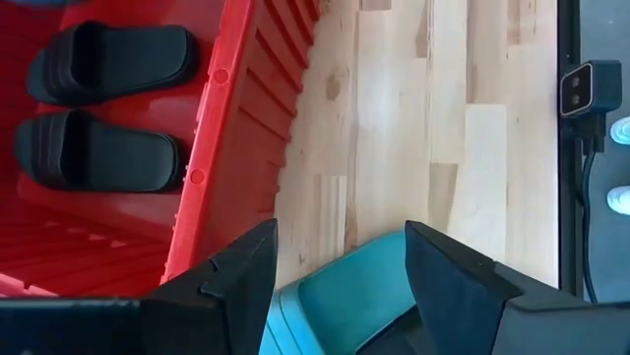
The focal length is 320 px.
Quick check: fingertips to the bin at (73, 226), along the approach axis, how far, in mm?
260
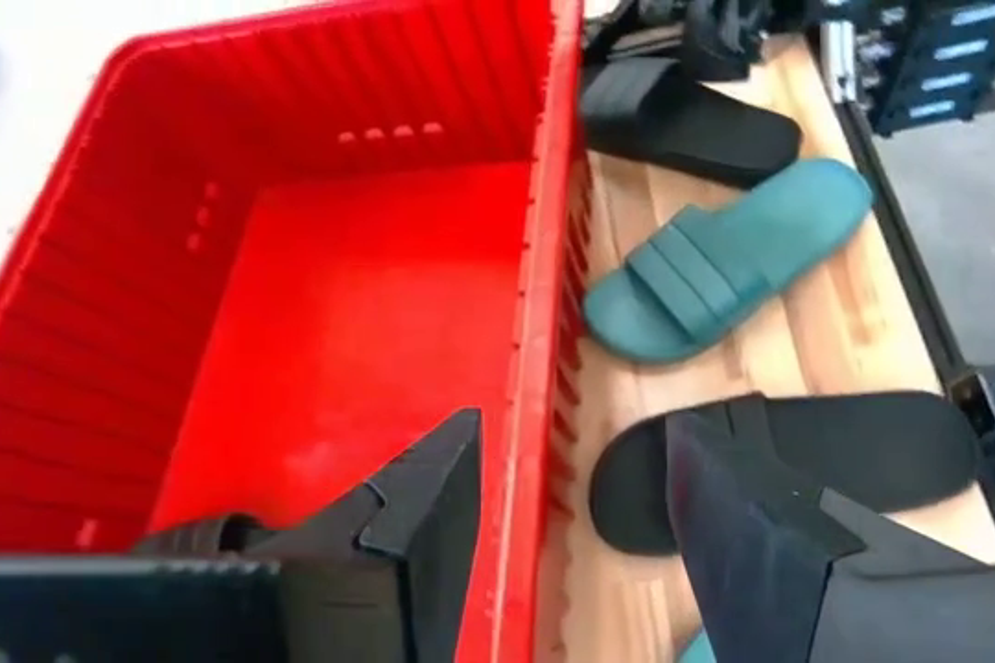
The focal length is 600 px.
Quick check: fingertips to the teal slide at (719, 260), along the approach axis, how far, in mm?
386
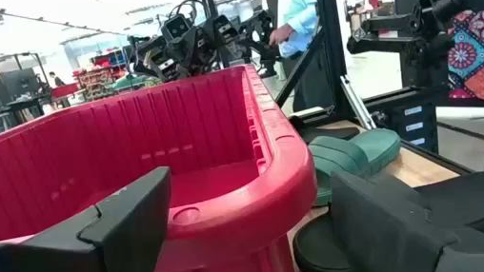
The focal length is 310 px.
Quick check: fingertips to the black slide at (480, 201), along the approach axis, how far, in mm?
205
